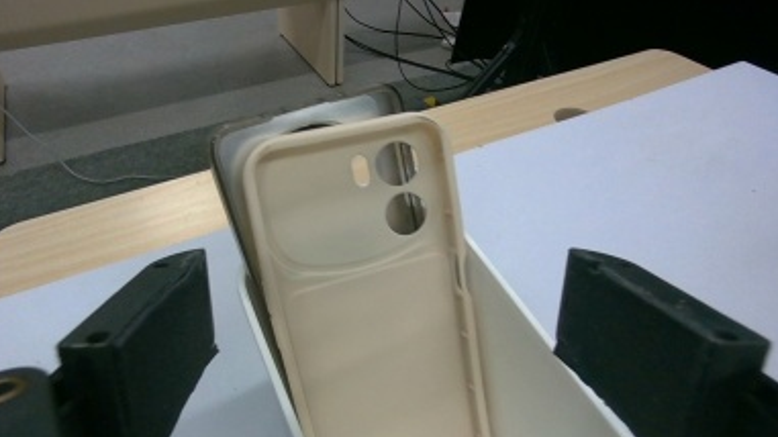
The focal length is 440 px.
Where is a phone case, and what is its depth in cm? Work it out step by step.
Position in the image: (350, 184)
Edge pixels: (272, 321), (468, 293)
Span in the image = √((468 − 272)² + (321 − 293)²) = 198 px
Physical span ≈ 8.3 cm
Distance from the camera = focal length × physical span / span in the image = 440 × 8.3 / 198 = 18.4 cm
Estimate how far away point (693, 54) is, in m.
1.01
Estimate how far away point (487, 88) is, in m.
1.45
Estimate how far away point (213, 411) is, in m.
0.23
